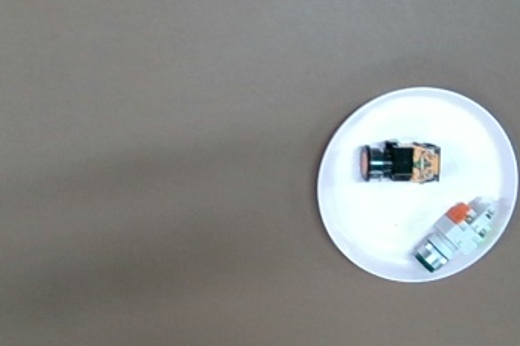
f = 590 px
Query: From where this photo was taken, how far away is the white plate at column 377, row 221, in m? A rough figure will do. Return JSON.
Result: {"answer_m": 0.57}
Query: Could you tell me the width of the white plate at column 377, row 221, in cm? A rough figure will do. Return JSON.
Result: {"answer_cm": 19}
